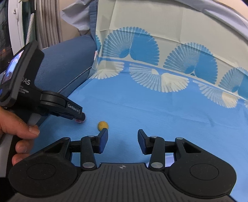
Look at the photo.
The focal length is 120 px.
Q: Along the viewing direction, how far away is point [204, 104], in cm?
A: The depth of point [204, 104] is 34.4 centimeters.
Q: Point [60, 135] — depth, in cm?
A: Relative to the camera, point [60, 135] sits at a depth of 25.4 centimeters.
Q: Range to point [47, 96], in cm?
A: The distance from the camera to point [47, 96] is 13.0 centimeters.
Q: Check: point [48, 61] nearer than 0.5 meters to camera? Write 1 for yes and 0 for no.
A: 1
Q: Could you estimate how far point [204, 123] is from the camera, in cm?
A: Point [204, 123] has a depth from the camera of 28.3 centimeters.
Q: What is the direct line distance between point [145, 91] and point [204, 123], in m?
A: The distance separating point [145, 91] and point [204, 123] is roughly 0.228 meters.
